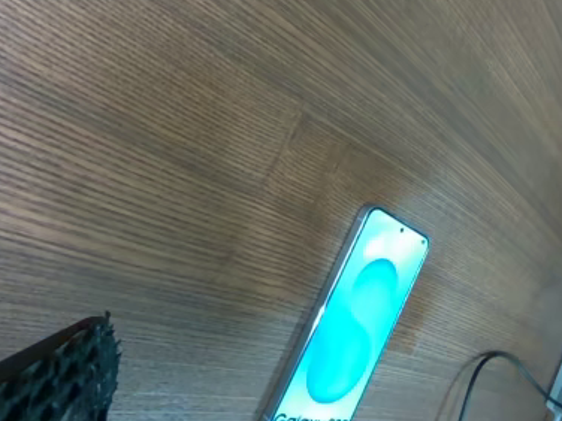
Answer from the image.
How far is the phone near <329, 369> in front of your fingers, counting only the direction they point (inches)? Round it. 5 inches in the pointing direction.
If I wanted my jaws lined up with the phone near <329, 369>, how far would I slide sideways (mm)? Looks like 13 millimeters to the left.
